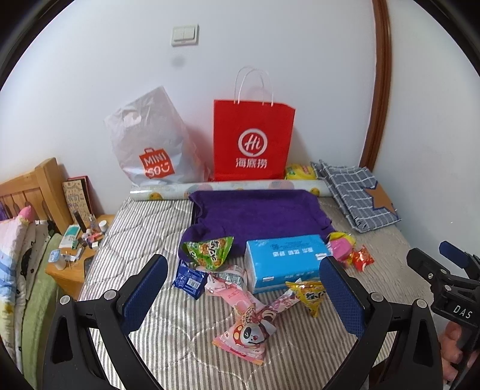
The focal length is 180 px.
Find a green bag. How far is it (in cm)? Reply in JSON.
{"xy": [210, 250], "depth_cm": 30.1}
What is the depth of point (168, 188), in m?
0.495
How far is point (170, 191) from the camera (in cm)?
49.6
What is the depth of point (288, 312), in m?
0.271
